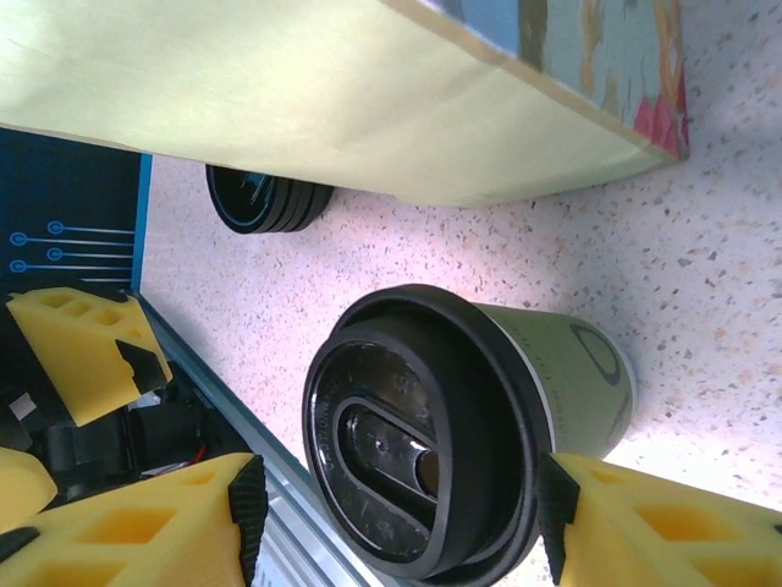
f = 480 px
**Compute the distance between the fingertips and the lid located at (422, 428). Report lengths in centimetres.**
2.8 cm.

